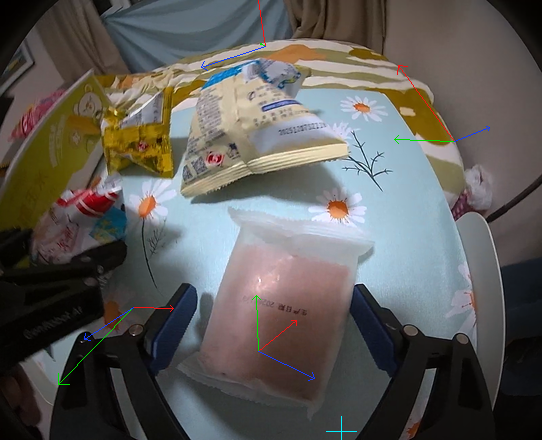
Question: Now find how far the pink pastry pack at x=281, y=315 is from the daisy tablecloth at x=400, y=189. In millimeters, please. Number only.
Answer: 126

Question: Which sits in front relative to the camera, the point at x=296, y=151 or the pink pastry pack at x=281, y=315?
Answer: pink pastry pack at x=281, y=315

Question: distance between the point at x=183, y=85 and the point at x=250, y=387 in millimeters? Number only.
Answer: 936

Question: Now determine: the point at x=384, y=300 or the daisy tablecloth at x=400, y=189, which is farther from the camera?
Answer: daisy tablecloth at x=400, y=189

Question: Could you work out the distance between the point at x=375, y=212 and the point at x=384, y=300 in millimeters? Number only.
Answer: 59

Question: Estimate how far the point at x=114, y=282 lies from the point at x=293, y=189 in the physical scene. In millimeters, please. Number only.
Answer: 166

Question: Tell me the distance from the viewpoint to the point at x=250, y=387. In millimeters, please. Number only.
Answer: 77

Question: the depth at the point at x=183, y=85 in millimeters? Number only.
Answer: 638

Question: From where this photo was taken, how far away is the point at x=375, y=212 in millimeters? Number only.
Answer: 130

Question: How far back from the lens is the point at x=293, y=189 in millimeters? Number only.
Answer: 147

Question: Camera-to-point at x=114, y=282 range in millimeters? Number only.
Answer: 135

